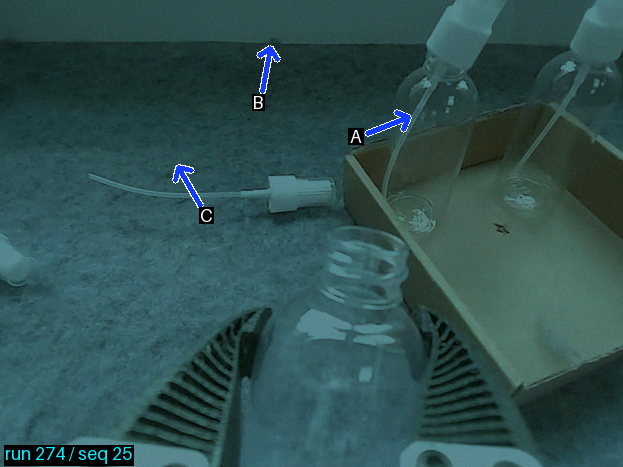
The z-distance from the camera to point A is 22.0 cm.
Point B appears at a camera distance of 42.1 cm.
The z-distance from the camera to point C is 30.9 cm.
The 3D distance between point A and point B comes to 25.2 cm.
